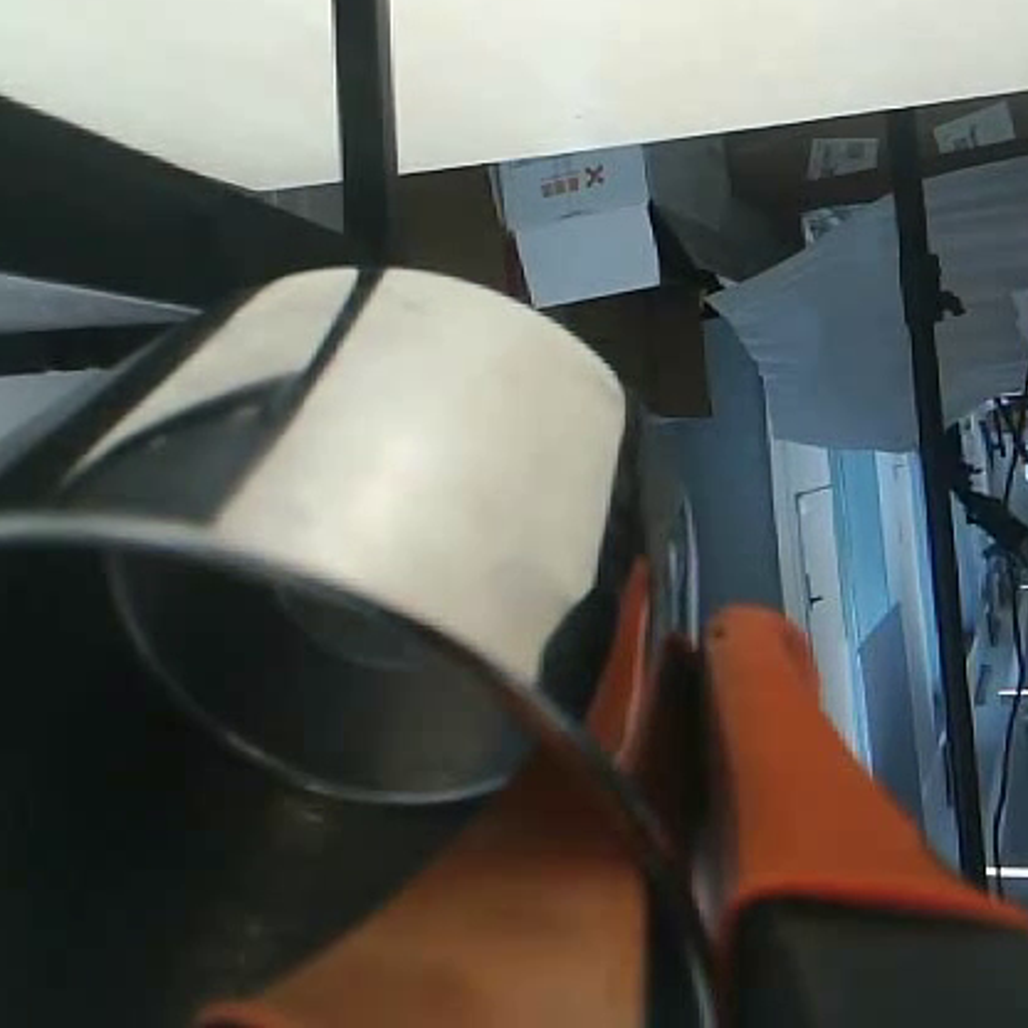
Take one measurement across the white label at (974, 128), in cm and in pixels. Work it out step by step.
Actual span ≈ 10.4 cm
Opposite edges: (935, 139), (1011, 119)
Span in the image = √((1011 − 935)² + (139 − 119)²) = 79 px
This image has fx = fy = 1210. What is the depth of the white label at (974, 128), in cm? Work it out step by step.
Depth = focal length × actual span ÷ span in the image = 1210 × 10.4 ÷ 79 = 159.3 cm
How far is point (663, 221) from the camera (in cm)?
165.7
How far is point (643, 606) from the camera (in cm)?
10.5
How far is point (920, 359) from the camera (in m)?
1.498
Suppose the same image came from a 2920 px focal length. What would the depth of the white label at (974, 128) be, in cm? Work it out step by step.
Depth = focal length × actual span ÷ span in the image = 2920 × 10.4 ÷ 79 = 384.4 cm
